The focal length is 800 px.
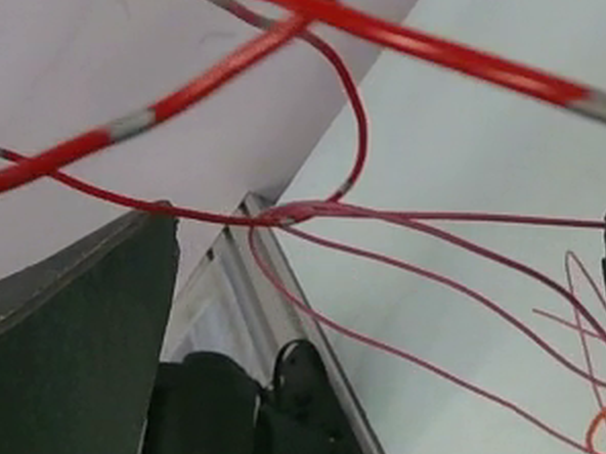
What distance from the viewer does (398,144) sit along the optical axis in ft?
2.070

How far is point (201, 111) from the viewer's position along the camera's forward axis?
0.726m

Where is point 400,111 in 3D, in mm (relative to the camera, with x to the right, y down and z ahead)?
(79, -94, 643)

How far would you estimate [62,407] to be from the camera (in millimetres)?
105

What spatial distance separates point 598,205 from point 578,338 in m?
0.078

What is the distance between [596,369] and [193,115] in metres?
0.435

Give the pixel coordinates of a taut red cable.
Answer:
(549, 86)

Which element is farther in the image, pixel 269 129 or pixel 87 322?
pixel 269 129

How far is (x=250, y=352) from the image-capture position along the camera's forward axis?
0.688 metres

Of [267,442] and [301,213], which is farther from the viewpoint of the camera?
[301,213]

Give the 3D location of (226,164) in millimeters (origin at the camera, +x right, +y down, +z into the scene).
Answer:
(-71, -60, 765)

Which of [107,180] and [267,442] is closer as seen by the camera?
[267,442]

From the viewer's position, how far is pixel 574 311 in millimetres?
441

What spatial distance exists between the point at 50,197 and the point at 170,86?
145 mm

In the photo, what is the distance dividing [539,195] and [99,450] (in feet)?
1.359

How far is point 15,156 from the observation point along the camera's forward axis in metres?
0.699

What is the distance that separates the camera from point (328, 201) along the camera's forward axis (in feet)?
2.204

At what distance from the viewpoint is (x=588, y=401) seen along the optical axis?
0.416m
